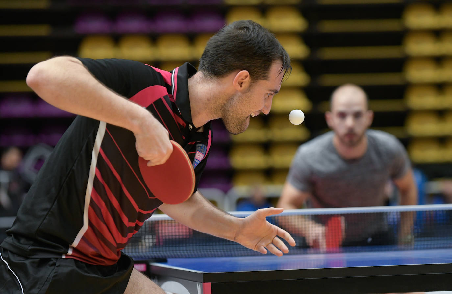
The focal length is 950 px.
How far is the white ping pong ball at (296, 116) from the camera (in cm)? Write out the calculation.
Edge pixels: (288, 117), (304, 117)
Physical size ≈ 8.7 cm
Size in the image = 304 - 288 = 16 px
Distance = focal length × physical size / size in the image = 950 × 8.7 / 16 = 516.6 cm
